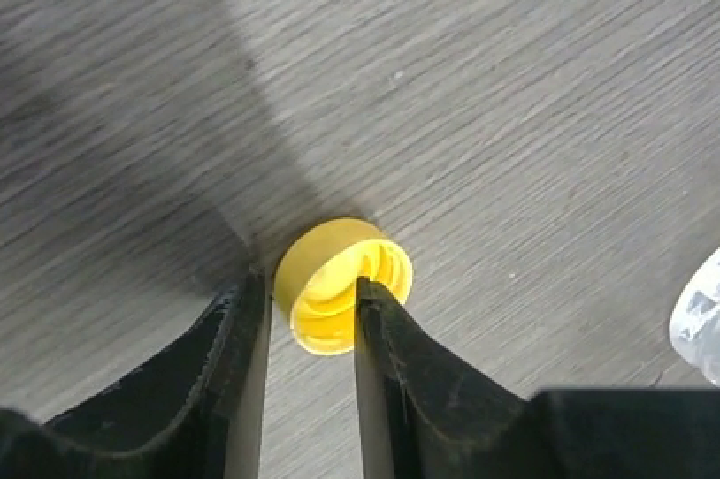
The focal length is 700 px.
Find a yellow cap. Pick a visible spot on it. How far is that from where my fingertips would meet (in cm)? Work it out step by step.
Where the fingertips would meet: at (307, 287), depth ≈ 14.9 cm
Yellow cap: at (319, 269), depth ≈ 14.6 cm
Forward = object depth − fingertip depth = 14.6 − 14.9 = -0.3 cm
Right of the fingertips ≈ 0.2 cm
Down from the fingertips ≈ -0.4 cm
Total distance = √(forward² + right² + down²) = √((-0.3)² + 0.2² + (-0.4)²) = 0.5 cm
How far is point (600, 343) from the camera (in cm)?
24.5
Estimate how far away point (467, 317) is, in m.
0.20
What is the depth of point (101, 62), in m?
0.11
